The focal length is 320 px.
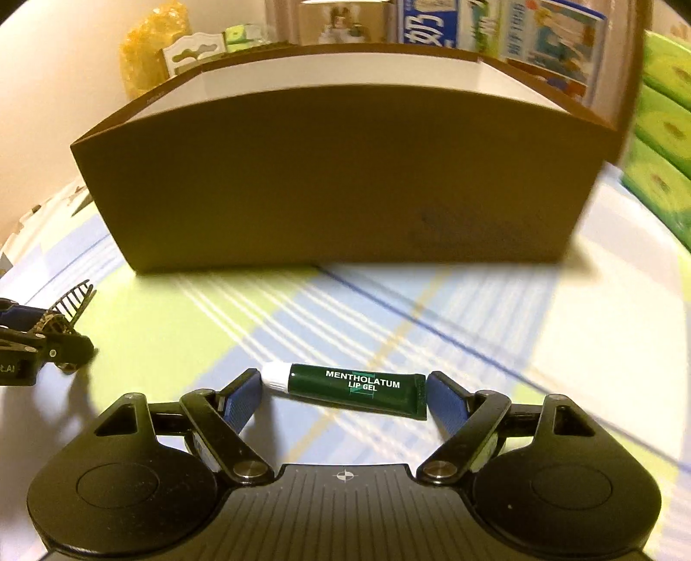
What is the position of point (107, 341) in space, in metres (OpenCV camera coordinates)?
(-0.165, 0.030, 0.180)

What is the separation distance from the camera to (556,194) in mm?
162

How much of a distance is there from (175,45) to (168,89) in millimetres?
1215

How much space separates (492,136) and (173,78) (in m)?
0.302

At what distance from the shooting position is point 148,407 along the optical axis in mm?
77

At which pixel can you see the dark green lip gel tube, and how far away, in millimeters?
(354, 389), 138 millimeters

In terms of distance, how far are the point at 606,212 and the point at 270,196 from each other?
34.5cm

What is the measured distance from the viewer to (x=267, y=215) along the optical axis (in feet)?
0.601

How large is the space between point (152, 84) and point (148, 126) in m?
1.435

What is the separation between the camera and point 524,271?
208 mm

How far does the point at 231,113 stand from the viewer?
132mm

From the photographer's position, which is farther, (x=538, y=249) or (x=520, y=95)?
(x=520, y=95)

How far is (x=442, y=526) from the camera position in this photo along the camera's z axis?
42 millimetres

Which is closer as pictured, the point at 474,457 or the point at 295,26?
the point at 474,457

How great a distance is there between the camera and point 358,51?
285 mm

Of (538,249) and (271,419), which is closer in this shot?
(271,419)

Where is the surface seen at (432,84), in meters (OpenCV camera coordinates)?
(0.104, -0.253, 0.311)

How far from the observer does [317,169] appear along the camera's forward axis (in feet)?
0.525
